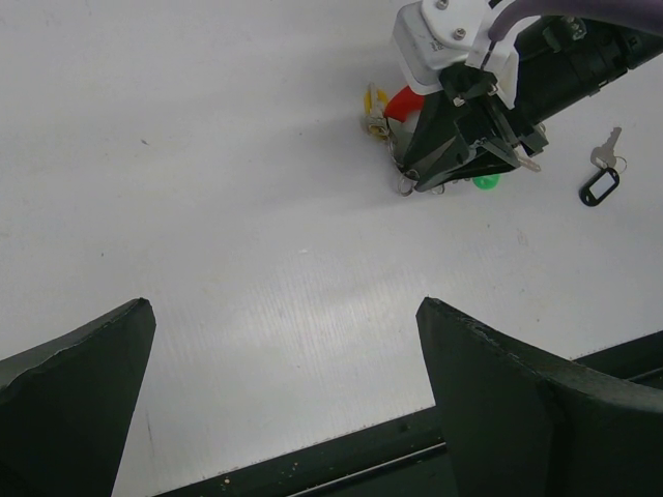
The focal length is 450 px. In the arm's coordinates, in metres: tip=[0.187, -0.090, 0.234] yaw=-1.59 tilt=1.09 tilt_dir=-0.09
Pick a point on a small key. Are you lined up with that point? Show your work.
Small key: pixel (602, 157)
Going straight down, the gripper lands at: (252, 331)
Error right in the image ~ 0.340 m
Error up in the image ~ 0.172 m
Image right, in the arm's axes = (cos(yaw), sin(yaw)) = (cos(-1.59), sin(-1.59)) = (-0.019, -1.000)
Image up, in the arm's axes = (-sin(yaw), cos(yaw)) = (1.000, -0.019)
Move = error right * image right + error up * image up = 0.340 * (-0.019, -1.000) + 0.172 * (1.000, -0.019) = (0.166, -0.343) m
Target = tip + move = (0.187, -0.090) + (0.166, -0.343) = (0.353, -0.433) m
Length of the move = sqrt(0.166**2 + (-0.343)**2) = 0.381 m
Lined up (within 0.02 m)? 0.381 >= 0.02, so no
